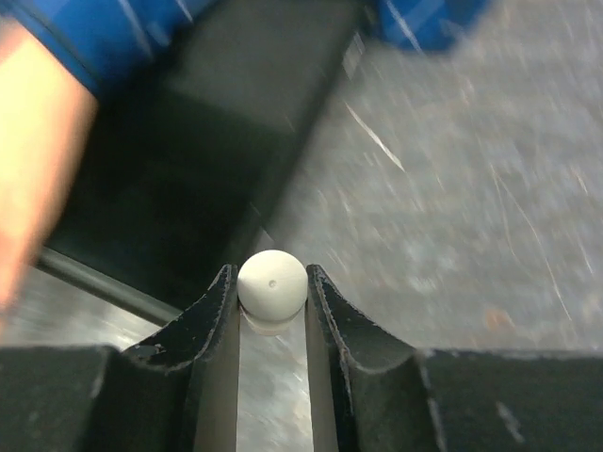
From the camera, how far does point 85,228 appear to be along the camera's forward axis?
230 mm

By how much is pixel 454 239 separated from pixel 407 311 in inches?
2.67

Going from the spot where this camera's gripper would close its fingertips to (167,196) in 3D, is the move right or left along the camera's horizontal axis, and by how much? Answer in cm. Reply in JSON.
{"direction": "left", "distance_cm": 7.1}

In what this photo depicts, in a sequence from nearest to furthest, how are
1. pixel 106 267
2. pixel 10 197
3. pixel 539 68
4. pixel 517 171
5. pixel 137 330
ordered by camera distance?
pixel 10 197 < pixel 106 267 < pixel 137 330 < pixel 517 171 < pixel 539 68

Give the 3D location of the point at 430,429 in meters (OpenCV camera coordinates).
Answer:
(0.011, 0.018, 0.036)

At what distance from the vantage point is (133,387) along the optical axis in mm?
41

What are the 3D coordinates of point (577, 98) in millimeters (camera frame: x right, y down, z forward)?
(237, -110, 362)

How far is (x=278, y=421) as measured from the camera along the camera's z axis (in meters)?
0.276

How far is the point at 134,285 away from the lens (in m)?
0.226

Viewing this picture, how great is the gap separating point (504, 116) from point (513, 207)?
81 mm

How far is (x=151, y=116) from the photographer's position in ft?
0.820

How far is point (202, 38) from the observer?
0.878 feet

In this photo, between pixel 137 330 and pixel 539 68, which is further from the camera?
pixel 539 68

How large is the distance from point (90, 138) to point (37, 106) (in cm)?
4.3

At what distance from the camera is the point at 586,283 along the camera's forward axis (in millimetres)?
320

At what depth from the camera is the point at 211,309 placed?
9.9 cm

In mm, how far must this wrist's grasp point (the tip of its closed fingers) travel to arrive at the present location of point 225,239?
95

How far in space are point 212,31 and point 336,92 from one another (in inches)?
4.60

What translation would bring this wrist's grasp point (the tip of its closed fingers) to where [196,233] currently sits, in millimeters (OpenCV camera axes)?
(-52, -13, 87)

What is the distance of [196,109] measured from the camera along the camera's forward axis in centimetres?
25.5

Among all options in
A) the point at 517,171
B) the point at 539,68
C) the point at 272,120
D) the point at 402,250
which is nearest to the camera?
the point at 272,120

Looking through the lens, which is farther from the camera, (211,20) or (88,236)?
(211,20)

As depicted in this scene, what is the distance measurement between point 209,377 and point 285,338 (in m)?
0.231

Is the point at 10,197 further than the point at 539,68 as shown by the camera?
No

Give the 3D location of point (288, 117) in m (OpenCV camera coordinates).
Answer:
(-0.009, -0.070, 0.261)

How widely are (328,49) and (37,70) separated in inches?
6.92

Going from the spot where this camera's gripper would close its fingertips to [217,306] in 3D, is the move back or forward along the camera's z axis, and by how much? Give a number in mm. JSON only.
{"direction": "back", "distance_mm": 48}
